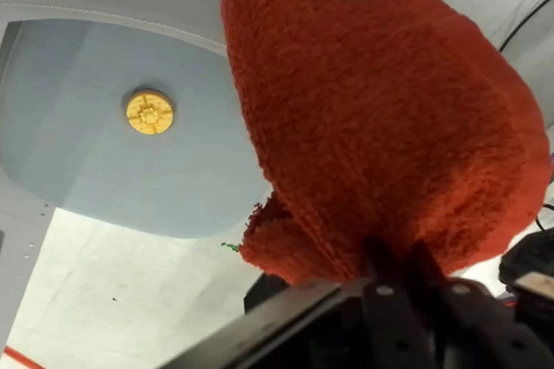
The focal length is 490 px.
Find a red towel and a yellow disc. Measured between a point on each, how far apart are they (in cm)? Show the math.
Red towel: pixel (381, 119), depth ≈ 17.4 cm
Yellow disc: pixel (150, 111), depth ≈ 79.3 cm
Gap in the image plane ≈ 31.6 cm
Depth gap = 79.3 − 17.4 = 61.9 cm
Distance = √(gap in the image plane² + depth gap²) = √(31.6² + 61.9²) = 69.5 cm
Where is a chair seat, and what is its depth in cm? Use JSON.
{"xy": [124, 173], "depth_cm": 87.0}
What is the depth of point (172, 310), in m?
1.767
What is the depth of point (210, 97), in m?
0.806
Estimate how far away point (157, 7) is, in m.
0.319
